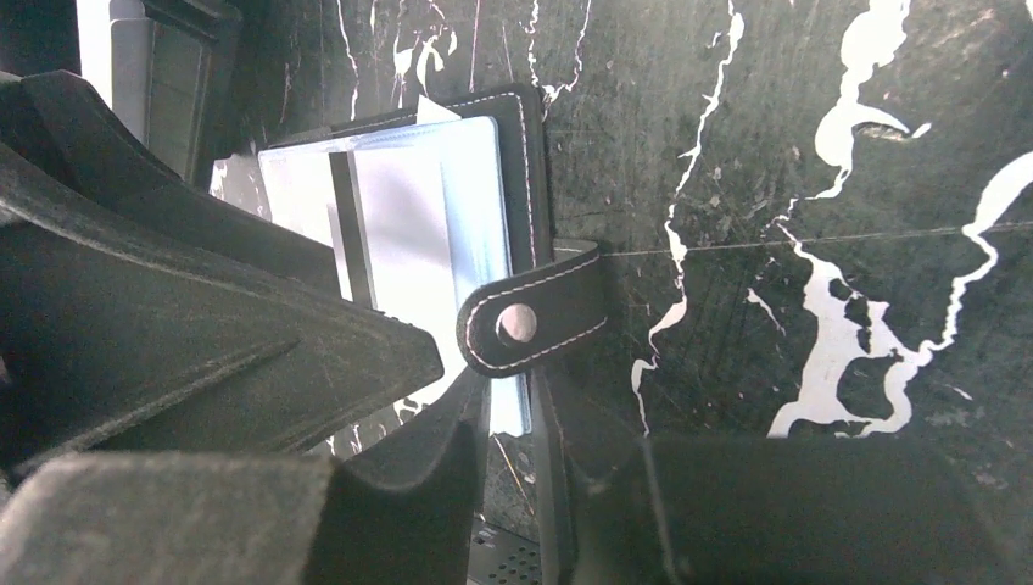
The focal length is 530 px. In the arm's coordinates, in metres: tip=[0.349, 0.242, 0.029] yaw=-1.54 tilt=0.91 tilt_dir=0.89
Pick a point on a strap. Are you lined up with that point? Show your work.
Strap: pixel (532, 313)
Spot straight below the gripper: (543, 349)
Offset right in the image ≈ 0.018 m (measured parallel to the ground, though from here the point appears left of the landing spot)
Offset up in the image ≈ 0.023 m
Image right, in the arm's axes = (cos(yaw), sin(yaw)) = (cos(-1.54), sin(-1.54)) = (0.031, -1.000)
Image up, in the arm's axes = (-sin(yaw), cos(yaw)) = (1.000, 0.031)
Move = offset right × image right + offset up × image up = 0.018 × (0.031, -1.000) + 0.023 × (1.000, 0.031) = (0.024, -0.017) m
New position = tip + move = (0.349, 0.242) + (0.024, -0.017) = (0.373, 0.225) m
Distance to move = √(0.024² + (-0.017)²) = 0.029 m
Lined up (within 0.02 m)? 0.029 ≥ 0.02, so no
